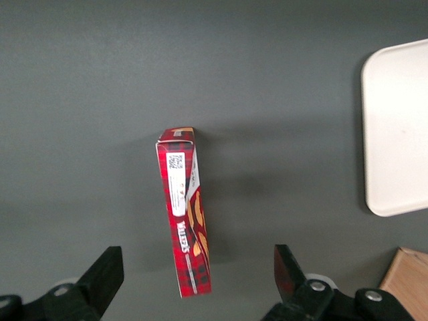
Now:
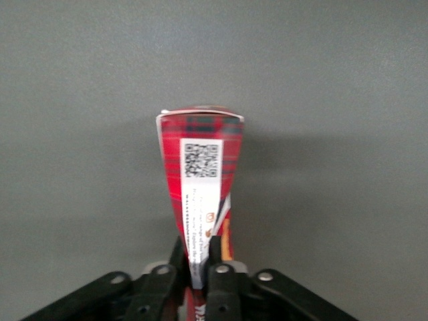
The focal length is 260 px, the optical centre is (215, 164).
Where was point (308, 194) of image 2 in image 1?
[244, 173]
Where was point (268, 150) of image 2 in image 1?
[217, 149]
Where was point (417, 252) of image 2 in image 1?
[316, 203]
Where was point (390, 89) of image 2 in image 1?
[285, 108]
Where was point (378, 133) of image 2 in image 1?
[282, 134]
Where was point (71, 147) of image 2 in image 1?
[102, 156]
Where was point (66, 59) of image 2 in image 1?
[95, 107]
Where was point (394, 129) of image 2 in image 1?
[291, 131]
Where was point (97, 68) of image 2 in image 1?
[113, 110]
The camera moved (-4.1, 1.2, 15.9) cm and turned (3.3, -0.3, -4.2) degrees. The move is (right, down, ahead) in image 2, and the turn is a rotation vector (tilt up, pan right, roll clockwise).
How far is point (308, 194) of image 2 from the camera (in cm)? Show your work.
Match in image 1: (244, 173)
Lens distortion: small
Corrected for the turn = (244, 173) rotated by (-3.3, 0.3, 4.2) degrees = (244, 190)
Parallax in x = 244 - 308 = -64 px
Pixels from centre = 244 - 215 = 29 px
Depth = (focal length * move right - pixels from centre * move ahead) / parallax = (260 * (-4.1) - 29 * 15.9) / (-64) = (-1066 - 461.1) / (-64) = -1527.1 / (-64) = 23.9 cm
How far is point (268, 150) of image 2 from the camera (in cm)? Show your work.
Match in image 1: (217, 149)
Lens distortion: small
Corrected for the turn = (217, 149) rotated by (-3.3, 0.3, 4.2) degrees = (219, 164)
Parallax in x = 219 - 268 = -49 px
Pixels from centre = 219 - 215 = 4 px
Depth = (focal length * move right - pixels from centre * move ahead) / parallax = (260 * (-4.1) - 4 * 15.9) / (-49) = (-1066 - 63.6) / (-49) = -1129.6 / (-49) = 23.1 cm
